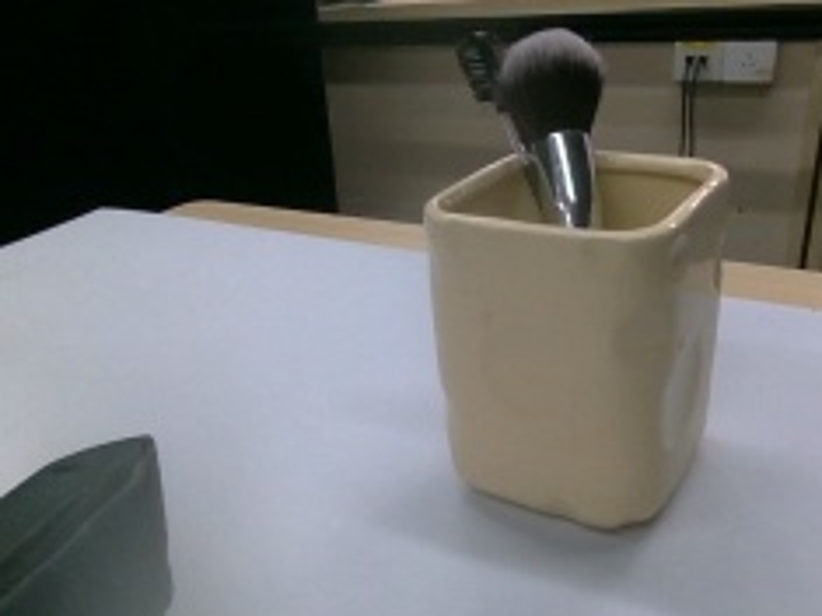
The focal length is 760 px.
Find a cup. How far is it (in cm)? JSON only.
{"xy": [575, 344], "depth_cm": 22.2}
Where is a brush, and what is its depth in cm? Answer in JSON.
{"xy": [550, 75], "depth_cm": 25.4}
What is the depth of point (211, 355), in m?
0.407
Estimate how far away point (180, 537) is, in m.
0.282
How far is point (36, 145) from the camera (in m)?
1.265
